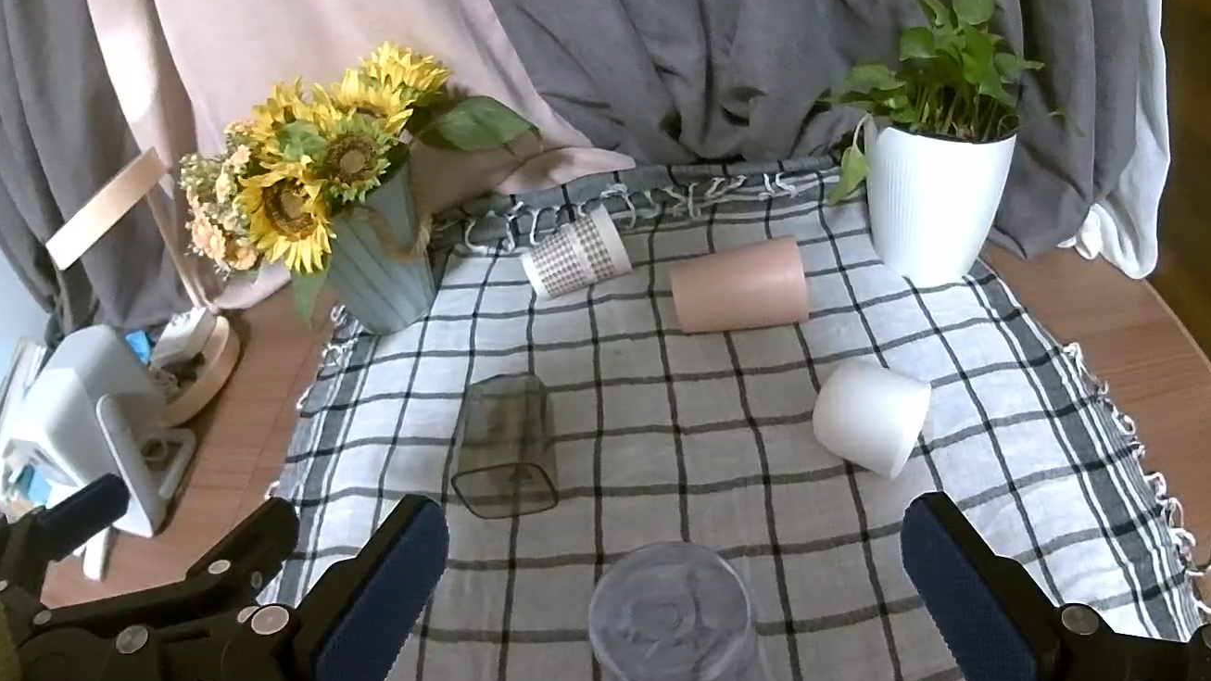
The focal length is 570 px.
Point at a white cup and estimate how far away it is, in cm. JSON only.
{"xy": [868, 409], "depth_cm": 34.2}
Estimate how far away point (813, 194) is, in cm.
61.5
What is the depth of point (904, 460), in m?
0.341
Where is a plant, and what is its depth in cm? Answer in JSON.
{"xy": [945, 86], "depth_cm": 41.7}
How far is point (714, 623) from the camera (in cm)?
19.8
